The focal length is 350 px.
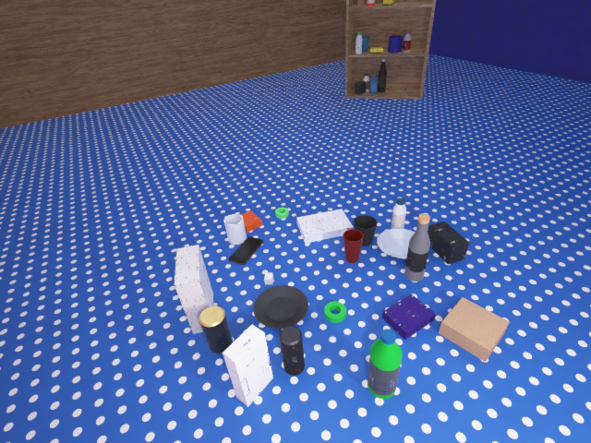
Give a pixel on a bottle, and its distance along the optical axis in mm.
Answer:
[418,250], 1032 mm

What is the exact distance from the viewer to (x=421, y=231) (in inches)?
39.68

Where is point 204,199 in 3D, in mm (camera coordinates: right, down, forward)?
(-416, -99, 1598)

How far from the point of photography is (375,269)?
116.3cm

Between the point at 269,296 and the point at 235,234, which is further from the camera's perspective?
the point at 235,234

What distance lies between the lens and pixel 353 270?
3.815 feet

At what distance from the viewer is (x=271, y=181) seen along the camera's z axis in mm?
1696

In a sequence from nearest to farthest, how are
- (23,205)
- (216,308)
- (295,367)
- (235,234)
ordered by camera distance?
(295,367), (216,308), (235,234), (23,205)

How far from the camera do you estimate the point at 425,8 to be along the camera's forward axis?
2361 mm

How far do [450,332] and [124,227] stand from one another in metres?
1.274

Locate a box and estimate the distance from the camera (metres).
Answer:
[251, 221], 1.387 metres

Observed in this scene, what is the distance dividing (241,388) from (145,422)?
24.9 cm

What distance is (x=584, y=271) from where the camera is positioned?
1.091m

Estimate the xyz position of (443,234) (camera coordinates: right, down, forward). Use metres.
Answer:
(0.493, 0.045, 1.163)

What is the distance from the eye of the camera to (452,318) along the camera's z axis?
92.4 cm

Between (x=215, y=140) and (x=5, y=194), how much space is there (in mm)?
1114

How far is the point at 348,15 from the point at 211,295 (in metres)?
2.151

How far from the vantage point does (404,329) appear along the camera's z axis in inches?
36.62

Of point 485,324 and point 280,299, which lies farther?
point 280,299

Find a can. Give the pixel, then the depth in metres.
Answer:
(292, 350), 0.811 metres
